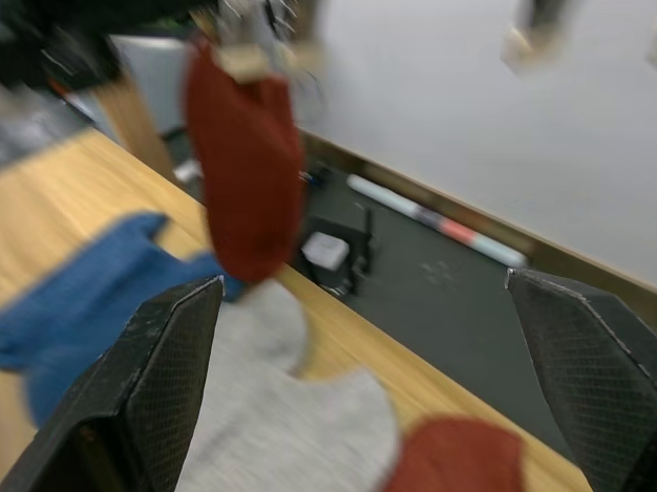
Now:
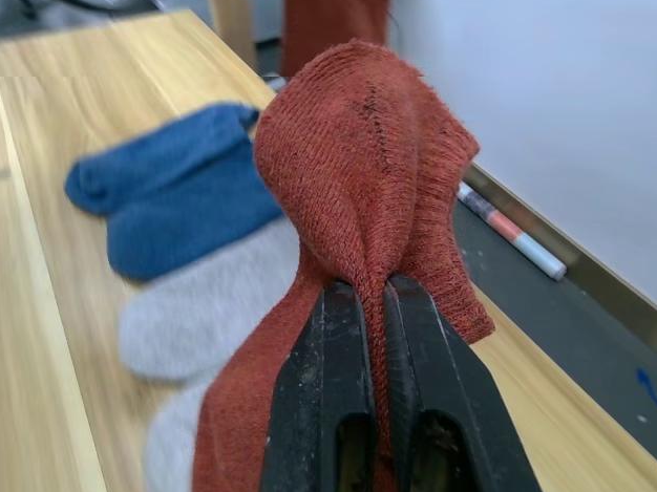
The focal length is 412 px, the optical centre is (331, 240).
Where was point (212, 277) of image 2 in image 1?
hidden
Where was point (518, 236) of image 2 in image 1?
[473, 237]
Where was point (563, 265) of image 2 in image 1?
[521, 255]
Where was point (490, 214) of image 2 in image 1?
[441, 223]
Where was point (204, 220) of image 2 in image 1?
hidden
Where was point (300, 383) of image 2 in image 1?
on the gripper
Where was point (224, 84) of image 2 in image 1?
[132, 195]
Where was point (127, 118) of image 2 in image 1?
[36, 254]
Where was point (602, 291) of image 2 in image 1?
[564, 269]
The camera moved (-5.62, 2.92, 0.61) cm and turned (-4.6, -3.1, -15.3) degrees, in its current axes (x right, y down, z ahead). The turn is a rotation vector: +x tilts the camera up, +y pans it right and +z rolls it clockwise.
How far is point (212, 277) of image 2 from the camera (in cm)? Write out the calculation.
Same point in image 1: hidden, so can't triangulate
Depth by eye ~ 27.4 cm
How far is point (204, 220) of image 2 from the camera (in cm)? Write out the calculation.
Same point in image 1: hidden, so can't triangulate
Depth by eye ~ 30.8 cm
